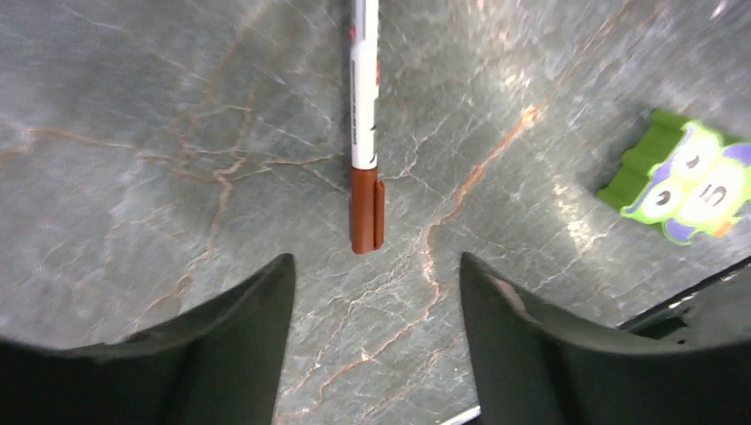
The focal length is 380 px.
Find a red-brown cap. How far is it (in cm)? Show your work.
Location: (368, 195)
Endpoints: (352, 210), (383, 210)
Span in the image = 383 − 352 = 31 px
Actual span ≈ 1.4 cm
Depth = focal length × actual span ÷ span in the image = 380 × 1.4 ÷ 31 = 17.2 cm
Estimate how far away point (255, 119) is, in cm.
14.6
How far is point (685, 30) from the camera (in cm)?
15.6
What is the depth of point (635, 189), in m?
0.173
